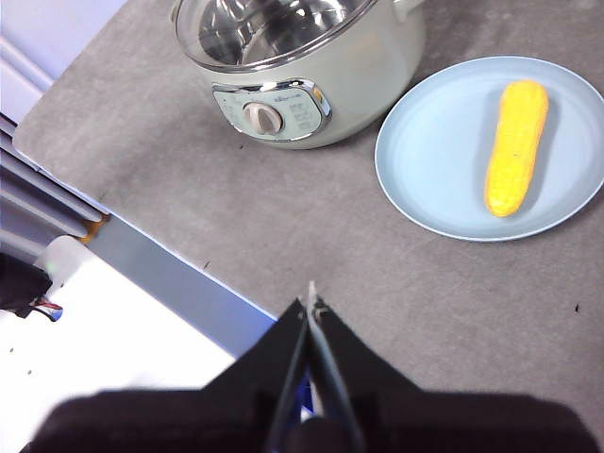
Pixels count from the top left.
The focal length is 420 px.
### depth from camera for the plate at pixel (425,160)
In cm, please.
The plate at pixel (425,160) sits about 41.8 cm away.

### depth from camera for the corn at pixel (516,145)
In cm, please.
The corn at pixel (516,145) sits about 35.6 cm away.

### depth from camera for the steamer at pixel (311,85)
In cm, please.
The steamer at pixel (311,85) sits about 38.0 cm away.

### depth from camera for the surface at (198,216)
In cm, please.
The surface at (198,216) sits about 49.8 cm away.

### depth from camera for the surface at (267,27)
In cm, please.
The surface at (267,27) sits about 49.7 cm away.

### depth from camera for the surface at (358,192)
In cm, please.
The surface at (358,192) sits about 43.5 cm away.

